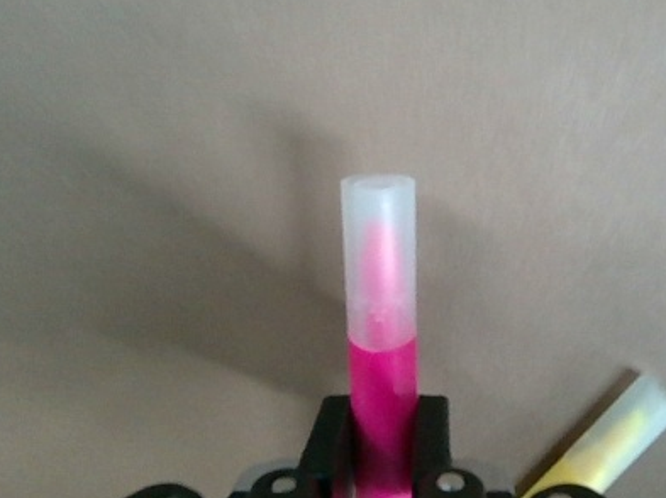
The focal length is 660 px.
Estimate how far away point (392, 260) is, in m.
0.133
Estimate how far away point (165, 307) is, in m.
0.182
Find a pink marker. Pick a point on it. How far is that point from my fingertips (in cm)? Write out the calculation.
Where the fingertips would meet: at (385, 463), depth ≈ 16.4 cm
Pink marker: at (380, 361), depth ≈ 13.9 cm
Forward = object depth - fingertip depth = 13.9 - 16.4 = -2.5 cm
Right of the fingertips ≈ 0.1 cm
Down from the fingertips ≈ -3.1 cm
Distance = √(forward² + right² + down²) = √((-2.5)² + 0.1² + (-3.1)²) = 4.0 cm
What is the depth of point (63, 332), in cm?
18.2
